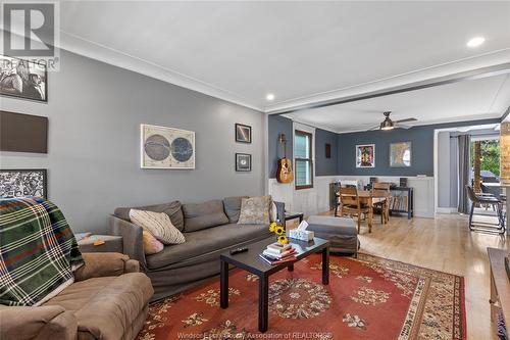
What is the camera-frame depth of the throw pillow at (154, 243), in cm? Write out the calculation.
Edges: (146, 230), (146, 254)
Real size across the line of sight ≈ 23.1 cm
Size in the image = 254 - 230 = 24 px
Focal length ≈ 240 px
Depth = focal length * real size / size in the image = 240 * 23.1 / 24 = 231.0 cm
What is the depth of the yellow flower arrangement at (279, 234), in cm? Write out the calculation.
Edges: (271, 222), (287, 243)
Real size across the line of sight ≈ 25.0 cm
Size in the image = sqrt((287 - 271)^2 + (243 - 222)^2) = 26 px
Depth = focal length * real size / size in the image = 240 * 25.0 / 26 = 230.8 cm
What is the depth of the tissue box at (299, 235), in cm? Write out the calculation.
Edges: (287, 233), (313, 236)
Real size across the line of sight ≈ 28.4 cm
Size in the image = sqrt((313 - 287)^2 + (236 - 233)^2) = 26 px
Depth = focal length * real size / size in the image = 240 * 28.4 / 26 = 262.2 cm
